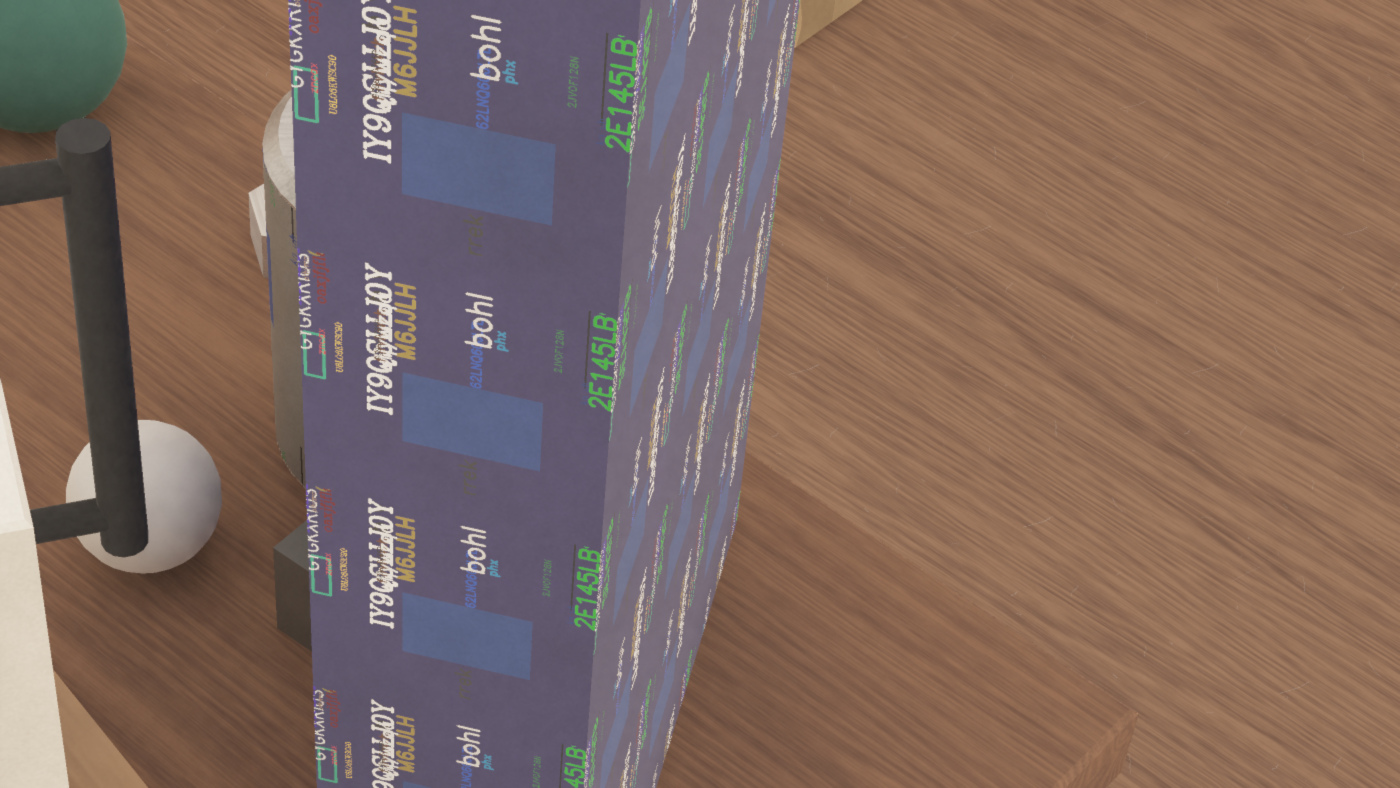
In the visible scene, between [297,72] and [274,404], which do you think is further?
[274,404]

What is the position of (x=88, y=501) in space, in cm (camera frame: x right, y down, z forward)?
(-13.9, 2.4, 66.1)

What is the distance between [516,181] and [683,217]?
77mm

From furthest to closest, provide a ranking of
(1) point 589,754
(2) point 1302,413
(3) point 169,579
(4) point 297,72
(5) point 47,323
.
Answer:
(2) point 1302,413, (5) point 47,323, (3) point 169,579, (1) point 589,754, (4) point 297,72

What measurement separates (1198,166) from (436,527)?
1.73 metres

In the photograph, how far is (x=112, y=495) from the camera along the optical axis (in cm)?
65.3

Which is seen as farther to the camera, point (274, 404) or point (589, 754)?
point (274, 404)

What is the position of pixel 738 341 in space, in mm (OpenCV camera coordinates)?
(9, -12, 692)

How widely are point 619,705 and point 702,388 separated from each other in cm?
7.4

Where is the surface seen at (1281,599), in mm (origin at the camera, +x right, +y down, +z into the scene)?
(380, 134, 1905)

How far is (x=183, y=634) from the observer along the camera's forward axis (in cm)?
75.1

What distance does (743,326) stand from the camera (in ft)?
2.28

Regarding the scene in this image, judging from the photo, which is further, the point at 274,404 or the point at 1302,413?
the point at 1302,413

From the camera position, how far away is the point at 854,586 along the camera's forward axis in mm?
779

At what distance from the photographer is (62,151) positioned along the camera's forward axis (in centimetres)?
58.2

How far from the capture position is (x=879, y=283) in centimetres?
208.8

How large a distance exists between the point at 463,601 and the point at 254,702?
20.6 cm

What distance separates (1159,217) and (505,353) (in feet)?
5.60

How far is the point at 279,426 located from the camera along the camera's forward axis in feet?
2.57

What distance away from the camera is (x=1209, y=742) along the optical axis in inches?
71.58

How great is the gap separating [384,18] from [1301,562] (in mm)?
1553

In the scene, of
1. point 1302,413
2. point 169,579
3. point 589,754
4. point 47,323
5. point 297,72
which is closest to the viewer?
point 297,72

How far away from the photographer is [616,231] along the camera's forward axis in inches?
18.59
